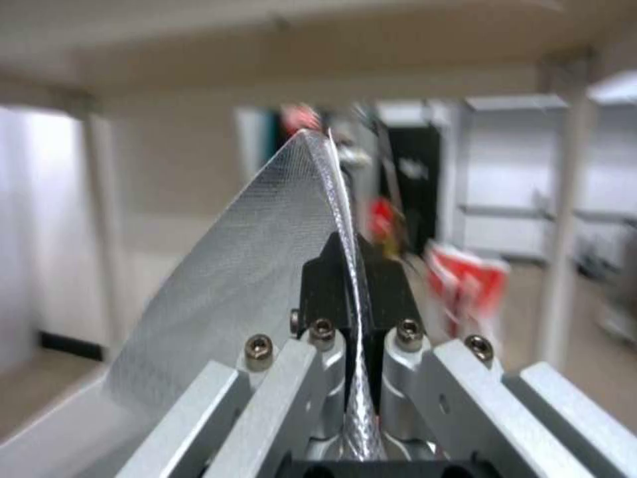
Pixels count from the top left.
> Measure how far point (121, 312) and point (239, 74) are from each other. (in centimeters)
About 79.0 centimetres apart.
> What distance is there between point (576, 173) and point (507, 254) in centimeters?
That's roughly 222.4 centimetres.
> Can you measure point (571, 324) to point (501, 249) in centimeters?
The distance is about 104.8 centimetres.
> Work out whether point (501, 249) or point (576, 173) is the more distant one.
That's point (501, 249).
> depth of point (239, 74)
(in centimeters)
66.8 centimetres, roughly.
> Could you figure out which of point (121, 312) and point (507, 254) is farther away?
Point (507, 254) is farther.
